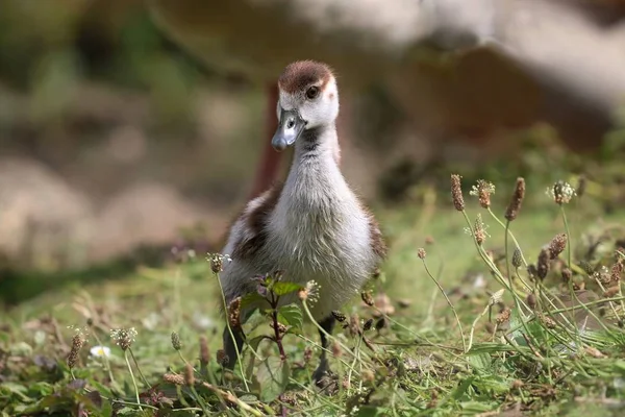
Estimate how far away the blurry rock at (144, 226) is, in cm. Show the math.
Opposite edges: (90, 242), (198, 214)
Real span: about 10.5 cm
Apparent span = sqrt((198 - 90)^2 + (242 - 214)^2) = 112 px
Focal length: about 10630 px
Depth = focal length * real span / apparent span = 10630 * 10.5 / 112 = 996.6 cm
